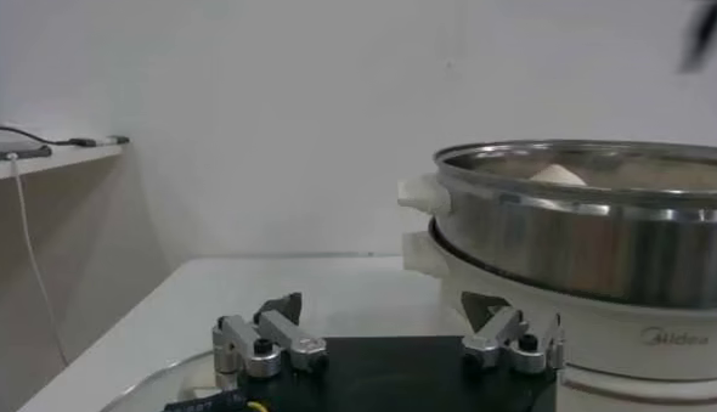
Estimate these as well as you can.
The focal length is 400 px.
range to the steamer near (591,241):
248 mm
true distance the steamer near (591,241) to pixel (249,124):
561 mm
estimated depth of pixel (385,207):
701 mm
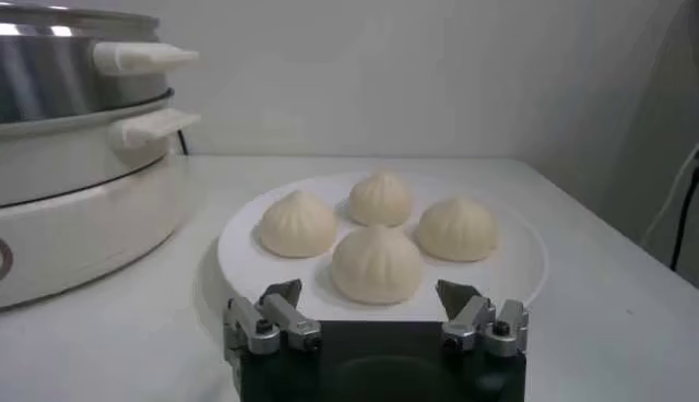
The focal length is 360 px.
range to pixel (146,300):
318 mm
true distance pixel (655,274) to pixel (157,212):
513 mm
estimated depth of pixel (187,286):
339 mm
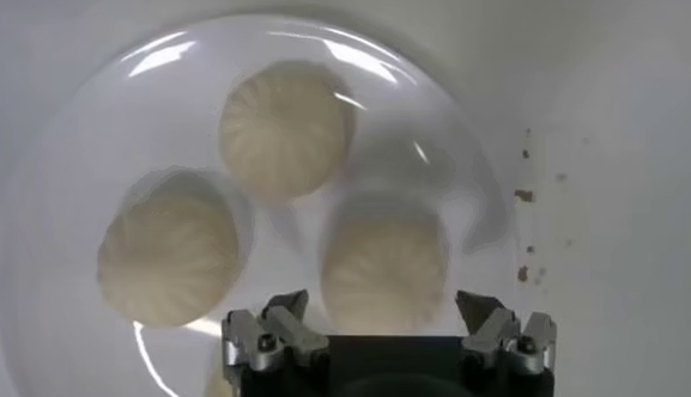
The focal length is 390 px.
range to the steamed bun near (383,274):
235 mm
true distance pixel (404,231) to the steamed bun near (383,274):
30 mm
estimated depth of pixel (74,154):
248 mm
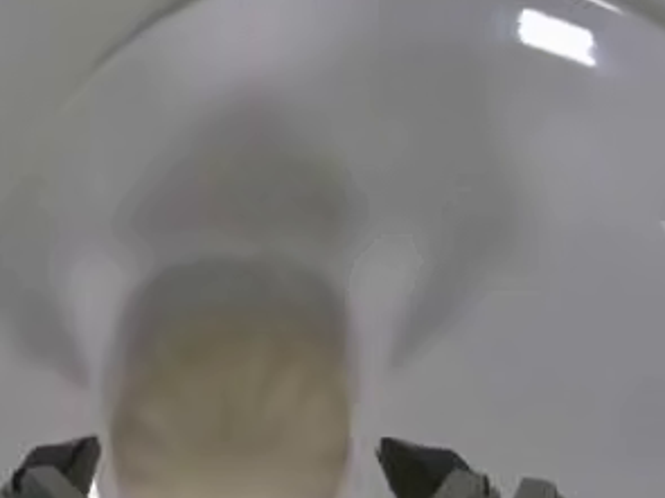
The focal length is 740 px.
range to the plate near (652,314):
282 mm
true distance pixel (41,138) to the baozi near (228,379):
103 mm
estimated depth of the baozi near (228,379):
247 mm
